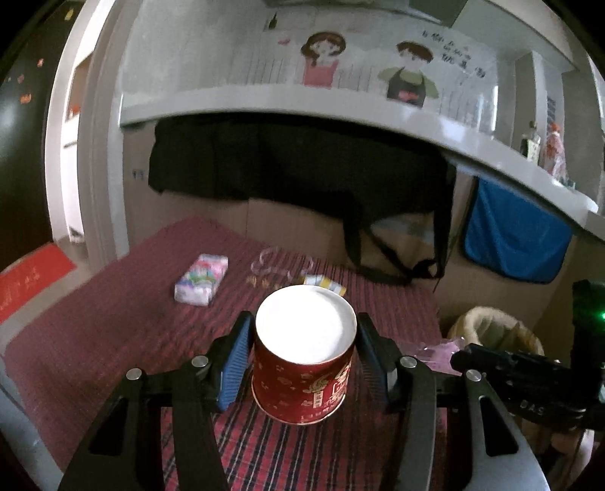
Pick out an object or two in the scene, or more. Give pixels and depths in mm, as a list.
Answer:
- red paper cup [303, 382]: 98 mm
- plaid cloth [114, 340]: 200 mm

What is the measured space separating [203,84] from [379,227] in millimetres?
869

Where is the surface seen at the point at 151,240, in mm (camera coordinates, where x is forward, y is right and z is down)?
(421, -323, -31)

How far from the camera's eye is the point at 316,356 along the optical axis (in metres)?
0.095

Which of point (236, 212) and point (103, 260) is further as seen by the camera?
point (103, 260)

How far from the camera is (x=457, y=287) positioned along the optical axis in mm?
421

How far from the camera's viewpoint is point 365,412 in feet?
0.634

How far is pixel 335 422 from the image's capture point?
0.596 ft

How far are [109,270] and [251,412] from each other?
0.345 m

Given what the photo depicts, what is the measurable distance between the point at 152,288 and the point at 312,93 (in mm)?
417

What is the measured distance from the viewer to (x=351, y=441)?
0.533 ft

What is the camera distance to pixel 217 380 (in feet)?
0.222

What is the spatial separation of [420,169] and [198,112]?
1.535 ft

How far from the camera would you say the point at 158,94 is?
0.551 m

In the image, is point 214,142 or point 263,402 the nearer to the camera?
point 263,402

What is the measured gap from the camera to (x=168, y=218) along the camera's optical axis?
0.559 m

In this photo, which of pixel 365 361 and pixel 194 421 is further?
pixel 365 361

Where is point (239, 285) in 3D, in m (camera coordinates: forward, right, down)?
(0.358, -0.101, 0.048)
